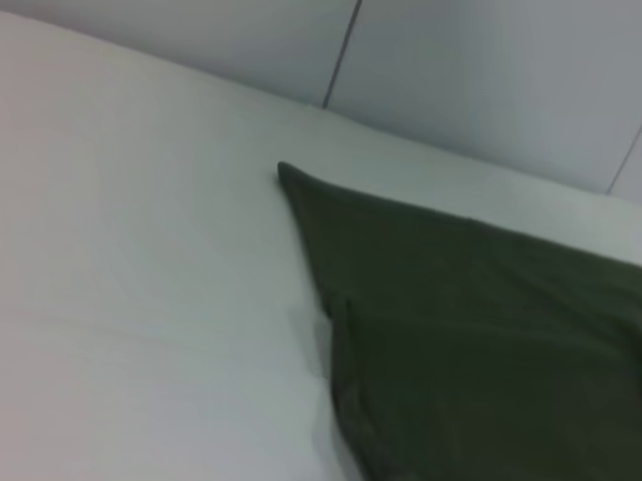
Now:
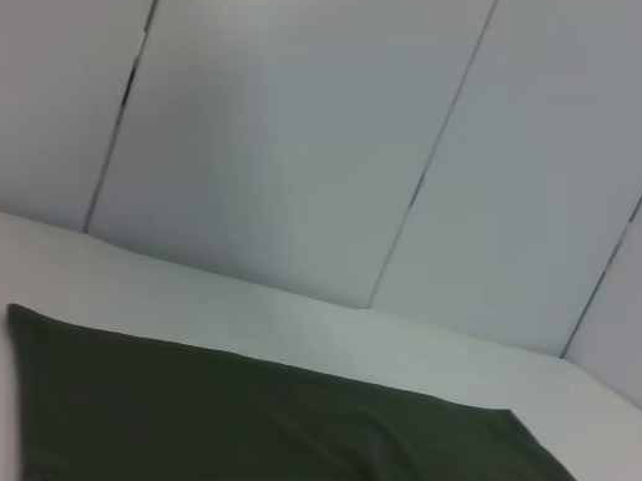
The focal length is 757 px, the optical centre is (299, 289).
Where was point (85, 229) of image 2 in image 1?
[325, 105]
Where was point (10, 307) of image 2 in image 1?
[280, 165]
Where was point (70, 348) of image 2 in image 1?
[336, 203]
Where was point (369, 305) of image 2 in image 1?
[612, 191]
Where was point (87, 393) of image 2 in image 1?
[358, 241]
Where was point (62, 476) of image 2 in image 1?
[354, 304]
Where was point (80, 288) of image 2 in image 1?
[332, 156]
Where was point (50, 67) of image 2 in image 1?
out of view
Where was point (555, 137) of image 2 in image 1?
out of view
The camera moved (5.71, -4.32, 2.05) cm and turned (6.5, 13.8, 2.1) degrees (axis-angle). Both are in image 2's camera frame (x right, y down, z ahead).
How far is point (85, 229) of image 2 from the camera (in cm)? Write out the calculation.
Same point in image 1: (325, 105)
Lens distortion: small
Corrected for the turn = (325, 105) rotated by (-6.5, -13.8, -2.1) degrees = (136, 194)
Parallax in x = 136 − 85 = 51 px
Pixels from centre = 136 − 299 = -163 px
Depth = (focal length × move right − pixels from centre × move ahead) / parallax = (757 × 5.71 − (-163) × 2.05) / 51 = (4322.47 − (-334.15)) / 51 = 4656.62 / 51 = 91.3 cm
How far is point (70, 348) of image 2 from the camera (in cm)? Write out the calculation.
Same point in image 1: (336, 203)
Lens distortion: small
Corrected for the turn = (336, 203) rotated by (-6.5, -13.8, -2.1) degrees = (150, 291)
Parallax in x = 150 − 70 = 80 px
Pixels from centre = 150 − 299 = -149 px
Depth = (focal length × move right − pixels from centre × move ahead) / parallax = (757 × 5.71 − (-149) × 2.05) / 80 = (4322.47 − (-305.45)) / 80 = 4627.92 / 80 = 57.8 cm
